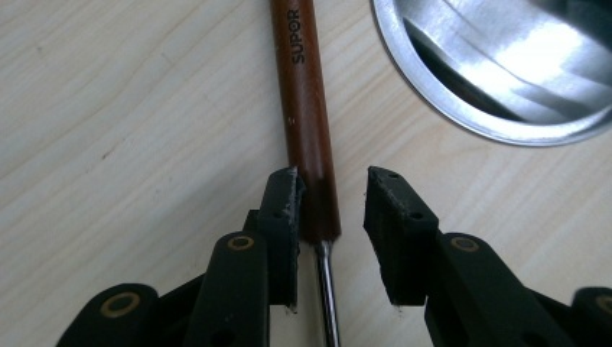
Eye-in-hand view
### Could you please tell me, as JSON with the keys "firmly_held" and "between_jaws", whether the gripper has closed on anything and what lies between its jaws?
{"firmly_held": false, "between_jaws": "brown handle with a metal shaft"}

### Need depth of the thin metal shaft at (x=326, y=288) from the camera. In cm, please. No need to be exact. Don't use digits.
twelve centimetres

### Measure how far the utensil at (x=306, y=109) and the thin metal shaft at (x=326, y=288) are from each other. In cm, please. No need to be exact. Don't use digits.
seven centimetres

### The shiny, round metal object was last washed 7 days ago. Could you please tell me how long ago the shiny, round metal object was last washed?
It was last washed 7 days ago.

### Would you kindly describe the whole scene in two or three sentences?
A black gripper is open over a pale surface with a wood-grain look, where a brown handle marked SUPOR joins a thin metal shaft. Part of a shiny, round metal object is visible in the upper right corner.

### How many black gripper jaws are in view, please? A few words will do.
Two black jaws

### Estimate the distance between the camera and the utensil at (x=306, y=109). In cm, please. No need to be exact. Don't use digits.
twelve centimetres

